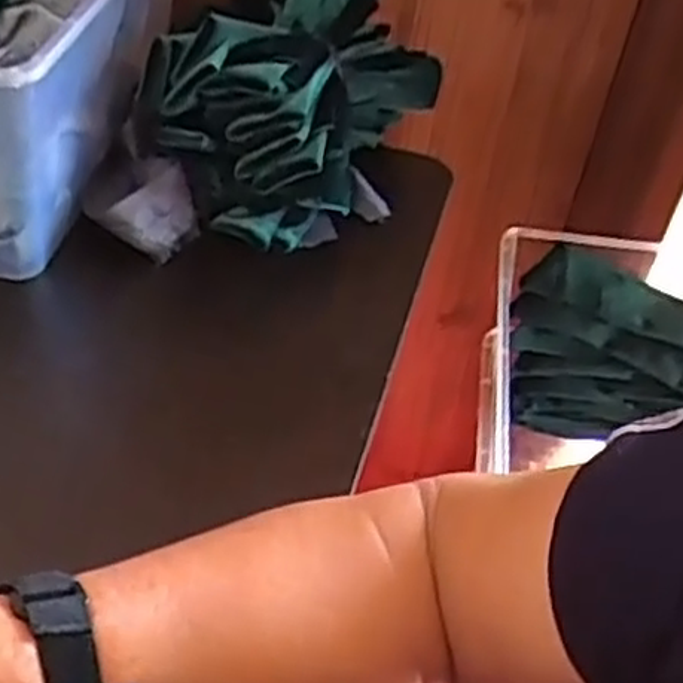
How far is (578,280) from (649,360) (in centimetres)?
8.5

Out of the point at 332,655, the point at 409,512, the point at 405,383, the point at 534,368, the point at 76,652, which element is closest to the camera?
the point at 76,652

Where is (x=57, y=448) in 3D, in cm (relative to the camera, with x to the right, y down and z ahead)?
(-15.5, 5.9, 52.9)

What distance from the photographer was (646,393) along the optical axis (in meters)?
0.80

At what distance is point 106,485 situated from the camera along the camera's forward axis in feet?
1.72

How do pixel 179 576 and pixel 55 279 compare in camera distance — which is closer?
pixel 179 576

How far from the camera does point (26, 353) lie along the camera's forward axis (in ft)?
1.82

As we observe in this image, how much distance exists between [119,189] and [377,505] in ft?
1.04

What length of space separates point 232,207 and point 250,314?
9.3cm

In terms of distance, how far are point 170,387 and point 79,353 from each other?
0.188ft

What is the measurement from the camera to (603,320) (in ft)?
2.56

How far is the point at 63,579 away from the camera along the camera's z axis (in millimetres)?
347

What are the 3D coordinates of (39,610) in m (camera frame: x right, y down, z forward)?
(-0.106, 0.094, 0.332)

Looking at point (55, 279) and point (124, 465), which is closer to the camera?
point (124, 465)

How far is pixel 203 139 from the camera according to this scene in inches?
24.61

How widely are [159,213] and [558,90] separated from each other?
1.435 feet

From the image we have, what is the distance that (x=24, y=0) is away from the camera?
1.973 feet

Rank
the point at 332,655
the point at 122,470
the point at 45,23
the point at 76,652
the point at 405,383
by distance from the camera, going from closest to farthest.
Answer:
the point at 76,652
the point at 332,655
the point at 122,470
the point at 45,23
the point at 405,383

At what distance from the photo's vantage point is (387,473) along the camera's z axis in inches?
45.33

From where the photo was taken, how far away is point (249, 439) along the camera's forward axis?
53.6 cm

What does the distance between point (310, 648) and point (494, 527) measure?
85 mm

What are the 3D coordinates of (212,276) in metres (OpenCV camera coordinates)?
(-0.081, -0.039, 0.620)

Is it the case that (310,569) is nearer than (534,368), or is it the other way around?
(310,569)
